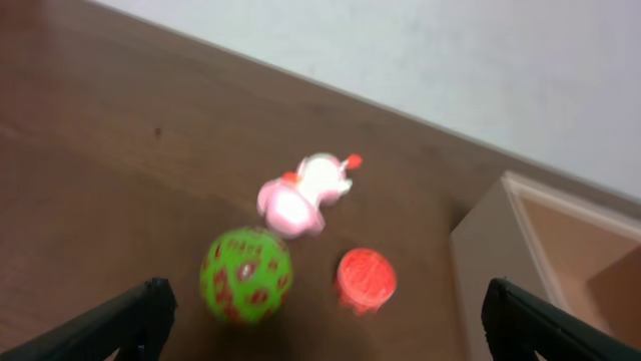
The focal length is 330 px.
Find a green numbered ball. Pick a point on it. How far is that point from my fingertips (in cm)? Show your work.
Where the fingertips would meet: at (319, 296), depth ≈ 9.5 cm
Green numbered ball: at (245, 271), depth ≈ 21.0 cm
Ahead = object depth - fingertip depth = 21.0 - 9.5 = 11.5 cm
Right of the fingertips ≈ -4.9 cm
Down from the fingertips ≈ 2.5 cm
Distance = √(ahead² + right² + down²) = √(11.5² + (-4.9)² + 2.5²) = 12.7 cm
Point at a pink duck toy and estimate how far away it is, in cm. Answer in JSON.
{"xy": [292, 196], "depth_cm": 29.4}
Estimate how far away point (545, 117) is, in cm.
57.7
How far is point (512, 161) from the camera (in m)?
0.607
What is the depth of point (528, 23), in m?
0.494
